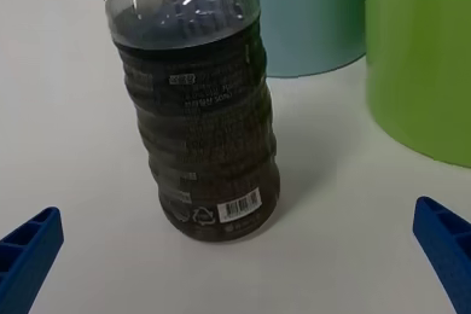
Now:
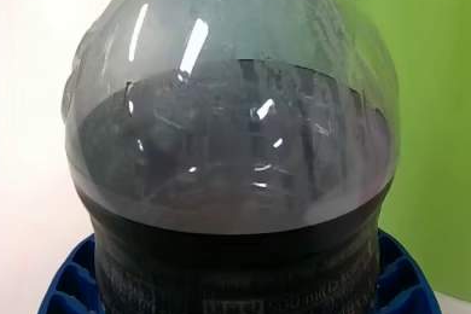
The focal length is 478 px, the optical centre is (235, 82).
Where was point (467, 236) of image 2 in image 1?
[466, 108]
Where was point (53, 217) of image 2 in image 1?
[107, 127]
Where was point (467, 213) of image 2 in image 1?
[464, 86]
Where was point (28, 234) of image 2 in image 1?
[87, 140]
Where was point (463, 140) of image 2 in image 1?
[457, 18]
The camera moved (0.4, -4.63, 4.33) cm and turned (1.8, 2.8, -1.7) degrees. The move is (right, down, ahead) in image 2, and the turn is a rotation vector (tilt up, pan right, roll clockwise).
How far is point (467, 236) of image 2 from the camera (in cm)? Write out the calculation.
Same point in image 1: (466, 108)
Lens distortion: small
With the camera's turn undone = (466, 108) rotated by (-1.8, -2.8, 1.7) degrees = (437, 129)
Shift in y = 129 - 236 = -107 px
Pixels from centre = 129 - 82 = 47 px
Depth = (focal length * move down - pixels from centre * move ahead) / shift = (478 * (-4.63) - 47 * 4.33) / (-107) = (-2213.14 - 203.51) / (-107) = -2416.65 / (-107) = 22.6 cm
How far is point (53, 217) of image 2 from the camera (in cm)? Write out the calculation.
Same point in image 1: (107, 127)
Lens distortion: small
With the camera's turn undone = (107, 127) rotated by (-1.8, -2.8, 1.7) degrees = (80, 139)
Shift in y = 139 - 217 = -78 px
Pixels from centre = 139 - 82 = 57 px
Depth = (focal length * move down - pixels from centre * move ahead) / shift = (478 * (-4.63) - 57 * 4.33) / (-78) = (-2213.14 - 246.81) / (-78) = -2459.95 / (-78) = 31.5 cm
